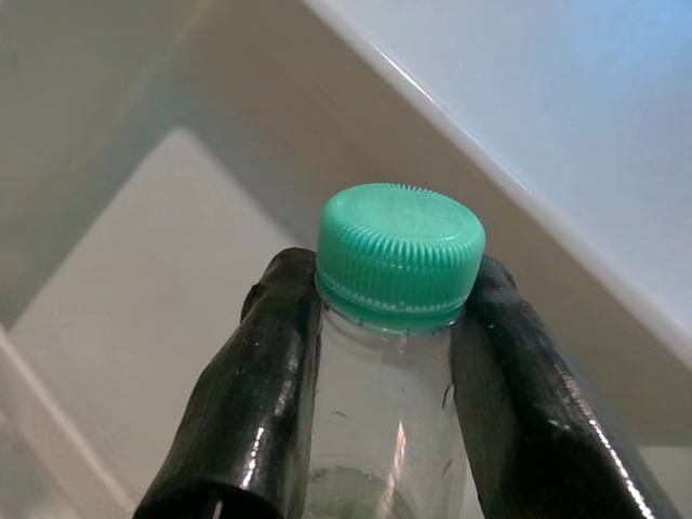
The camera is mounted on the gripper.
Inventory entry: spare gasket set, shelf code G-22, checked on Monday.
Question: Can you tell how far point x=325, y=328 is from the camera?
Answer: about 8.2 centimetres

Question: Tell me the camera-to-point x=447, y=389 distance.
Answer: about 8.9 centimetres

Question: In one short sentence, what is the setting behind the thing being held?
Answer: It looks like the inside of a pale, smooth-walled bin or basin.

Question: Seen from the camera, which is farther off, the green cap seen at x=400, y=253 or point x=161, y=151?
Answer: point x=161, y=151

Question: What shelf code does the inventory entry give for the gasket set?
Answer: G-22

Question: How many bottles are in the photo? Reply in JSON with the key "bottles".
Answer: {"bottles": 1}

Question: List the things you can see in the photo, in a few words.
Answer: capped clear bottle, black gripper fingers, pale bin or basin

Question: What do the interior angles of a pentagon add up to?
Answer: 540 degrees

